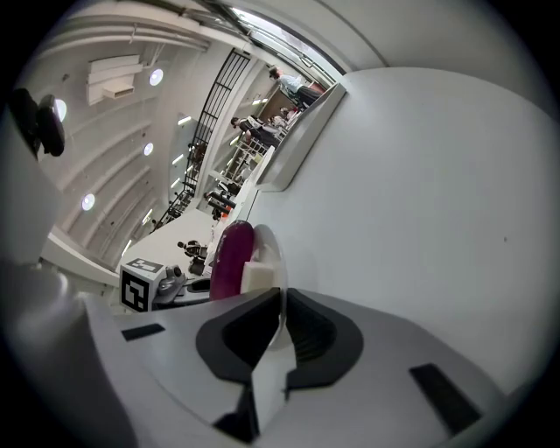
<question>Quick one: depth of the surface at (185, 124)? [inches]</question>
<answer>roughly 145.9 in</answer>
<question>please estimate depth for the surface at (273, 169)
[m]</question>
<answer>roughly 0.480 m</answer>
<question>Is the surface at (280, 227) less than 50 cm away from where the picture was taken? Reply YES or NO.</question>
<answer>YES</answer>
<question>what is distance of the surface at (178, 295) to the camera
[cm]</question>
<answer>roughly 14.4 cm</answer>
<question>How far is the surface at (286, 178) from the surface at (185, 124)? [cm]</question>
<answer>roughly 637.3 cm</answer>
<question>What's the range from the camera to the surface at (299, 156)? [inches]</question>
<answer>roughly 10.3 in</answer>
